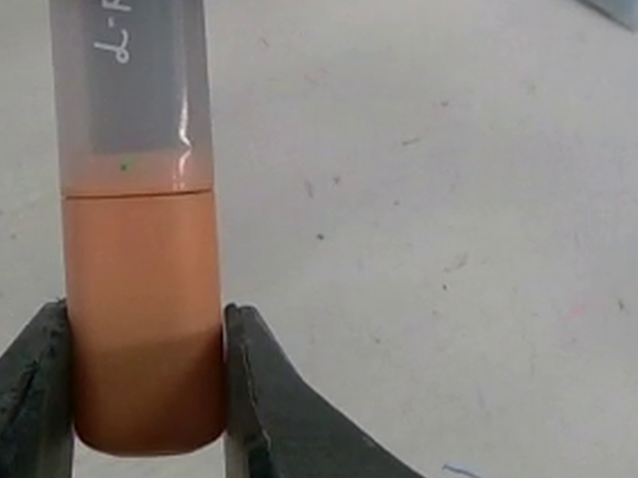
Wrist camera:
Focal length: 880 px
Comparing the spot at pixel (23,41) with the spot at pixel (497,328), the object at greater depth is the spot at pixel (497,328).
